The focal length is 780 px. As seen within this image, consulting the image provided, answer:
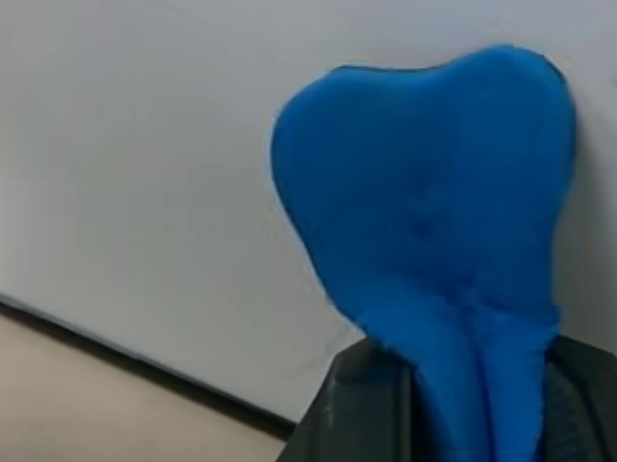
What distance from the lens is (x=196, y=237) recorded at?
4.54 inches

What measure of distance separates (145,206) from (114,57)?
0.071ft

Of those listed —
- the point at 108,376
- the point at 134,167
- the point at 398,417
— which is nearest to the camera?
the point at 398,417

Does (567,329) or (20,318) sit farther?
(20,318)

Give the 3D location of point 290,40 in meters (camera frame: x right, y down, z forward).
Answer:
(-0.002, -0.024, 0.099)

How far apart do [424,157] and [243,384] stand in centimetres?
5.6

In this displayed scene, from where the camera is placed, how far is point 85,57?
11.2cm

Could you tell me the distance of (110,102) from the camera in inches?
4.45

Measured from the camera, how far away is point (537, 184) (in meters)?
0.08

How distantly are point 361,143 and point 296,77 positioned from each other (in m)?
0.02

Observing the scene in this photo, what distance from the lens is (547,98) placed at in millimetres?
85

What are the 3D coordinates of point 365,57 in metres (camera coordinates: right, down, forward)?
(0.007, -0.021, 0.095)

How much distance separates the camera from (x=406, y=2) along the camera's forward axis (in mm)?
91

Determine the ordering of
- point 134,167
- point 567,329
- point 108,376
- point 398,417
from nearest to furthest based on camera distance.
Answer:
point 398,417 < point 567,329 < point 134,167 < point 108,376

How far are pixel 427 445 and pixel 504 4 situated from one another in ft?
0.16

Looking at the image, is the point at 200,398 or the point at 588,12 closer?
the point at 588,12

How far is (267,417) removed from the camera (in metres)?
0.13

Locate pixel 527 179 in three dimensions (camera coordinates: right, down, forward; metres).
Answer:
(0.024, -0.006, 0.085)

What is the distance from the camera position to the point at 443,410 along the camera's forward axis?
3.14 inches

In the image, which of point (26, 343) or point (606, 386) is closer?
point (606, 386)

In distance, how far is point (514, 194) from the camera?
0.09 metres

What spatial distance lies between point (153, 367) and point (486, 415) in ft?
0.23

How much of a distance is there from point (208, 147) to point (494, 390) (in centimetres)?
5.2
